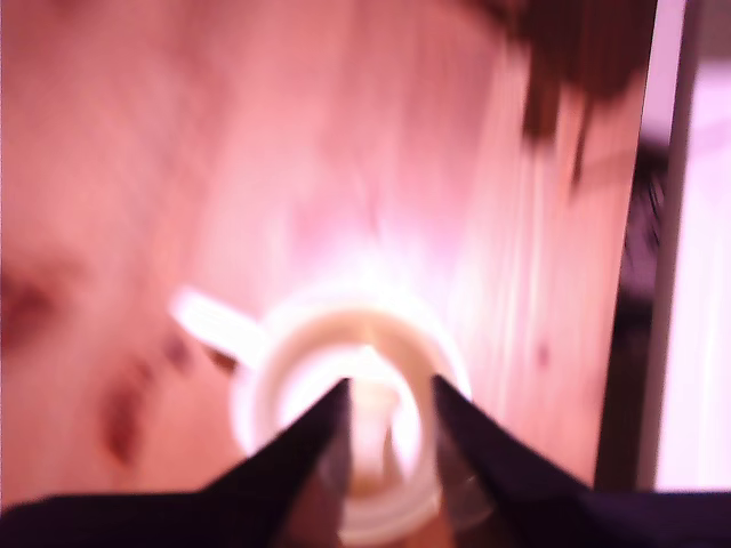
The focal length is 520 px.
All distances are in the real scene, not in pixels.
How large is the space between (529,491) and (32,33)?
0.390 metres

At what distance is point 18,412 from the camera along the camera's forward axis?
11.02 inches

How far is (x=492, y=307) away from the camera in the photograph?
0.292m

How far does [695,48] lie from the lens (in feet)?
1.033

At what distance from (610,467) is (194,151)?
0.958 feet

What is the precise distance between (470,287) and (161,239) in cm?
17.9

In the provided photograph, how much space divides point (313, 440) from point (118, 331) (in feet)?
0.757

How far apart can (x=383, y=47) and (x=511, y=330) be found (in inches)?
7.53

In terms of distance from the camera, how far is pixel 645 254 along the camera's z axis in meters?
0.298

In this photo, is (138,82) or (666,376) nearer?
(666,376)

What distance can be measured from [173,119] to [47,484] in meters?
0.215

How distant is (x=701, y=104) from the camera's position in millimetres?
306

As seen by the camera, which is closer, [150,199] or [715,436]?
[715,436]

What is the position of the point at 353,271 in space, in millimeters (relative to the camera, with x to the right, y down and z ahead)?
(-6, -2, 297)

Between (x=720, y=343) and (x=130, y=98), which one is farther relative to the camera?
(x=130, y=98)

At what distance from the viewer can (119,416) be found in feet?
0.918

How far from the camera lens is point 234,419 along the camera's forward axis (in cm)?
28.0

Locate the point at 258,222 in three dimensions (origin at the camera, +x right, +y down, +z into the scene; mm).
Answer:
(-62, -31, 303)

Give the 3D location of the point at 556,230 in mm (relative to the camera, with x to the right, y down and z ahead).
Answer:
(112, -26, 302)

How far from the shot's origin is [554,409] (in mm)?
280

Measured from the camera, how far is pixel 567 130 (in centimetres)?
31.5
